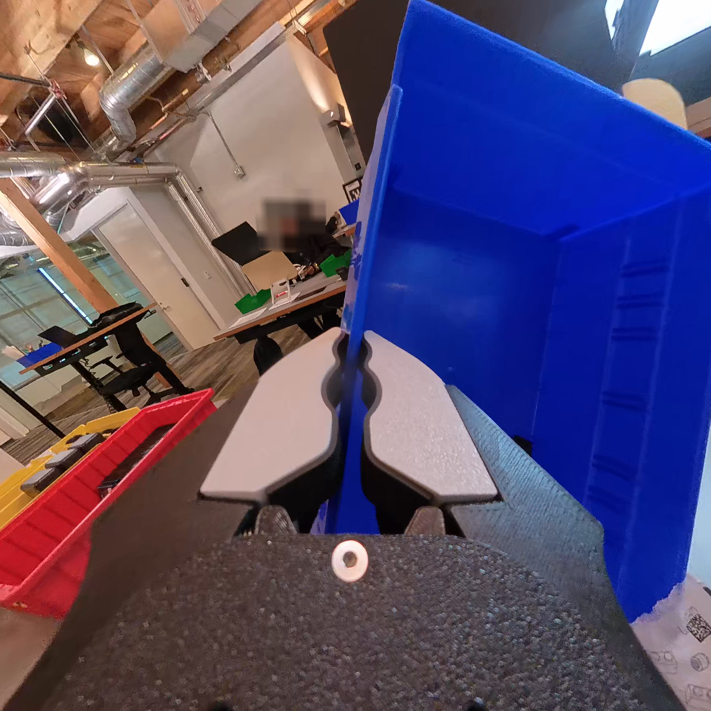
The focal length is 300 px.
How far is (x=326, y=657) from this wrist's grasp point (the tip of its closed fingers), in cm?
11.5

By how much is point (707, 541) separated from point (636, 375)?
0.220 metres

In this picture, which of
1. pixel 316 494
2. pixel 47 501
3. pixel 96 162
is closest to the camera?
pixel 316 494

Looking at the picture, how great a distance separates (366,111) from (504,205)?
296 millimetres

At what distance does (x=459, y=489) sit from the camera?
0.211 feet

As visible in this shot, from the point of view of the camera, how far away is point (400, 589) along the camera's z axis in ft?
0.150

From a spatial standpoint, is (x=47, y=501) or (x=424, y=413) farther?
(x=47, y=501)

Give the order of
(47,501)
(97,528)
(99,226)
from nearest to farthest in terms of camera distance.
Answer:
(97,528)
(47,501)
(99,226)

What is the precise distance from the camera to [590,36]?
324mm

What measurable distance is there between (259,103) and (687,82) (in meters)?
4.826

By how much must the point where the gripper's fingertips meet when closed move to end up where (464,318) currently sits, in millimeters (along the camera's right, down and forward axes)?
(85, -19, 87)

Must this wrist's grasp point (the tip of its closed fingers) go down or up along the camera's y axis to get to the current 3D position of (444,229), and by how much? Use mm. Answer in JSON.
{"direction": "up", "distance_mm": 86}

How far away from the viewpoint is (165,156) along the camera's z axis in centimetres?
444.7

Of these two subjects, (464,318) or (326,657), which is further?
(464,318)

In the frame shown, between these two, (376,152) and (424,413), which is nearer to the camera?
(424,413)

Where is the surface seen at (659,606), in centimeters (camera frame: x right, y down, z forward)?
(17.9, 14.7, 17.5)

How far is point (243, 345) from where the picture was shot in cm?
446.3

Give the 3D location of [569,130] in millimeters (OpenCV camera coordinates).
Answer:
(120, -126, 167)

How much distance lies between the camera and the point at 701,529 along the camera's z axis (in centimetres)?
28.2

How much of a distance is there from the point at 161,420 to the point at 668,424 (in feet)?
3.083

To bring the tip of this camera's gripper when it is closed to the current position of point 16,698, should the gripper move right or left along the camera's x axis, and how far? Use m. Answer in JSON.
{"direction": "left", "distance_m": 0.043}

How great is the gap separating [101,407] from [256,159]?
14.419 ft

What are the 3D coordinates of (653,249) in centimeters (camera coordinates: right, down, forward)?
(19.9, -7.1, 19.9)

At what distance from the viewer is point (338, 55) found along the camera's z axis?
391mm

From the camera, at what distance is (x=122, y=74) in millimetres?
2664

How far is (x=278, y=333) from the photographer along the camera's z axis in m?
4.162

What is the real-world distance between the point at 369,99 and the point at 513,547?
50.7cm
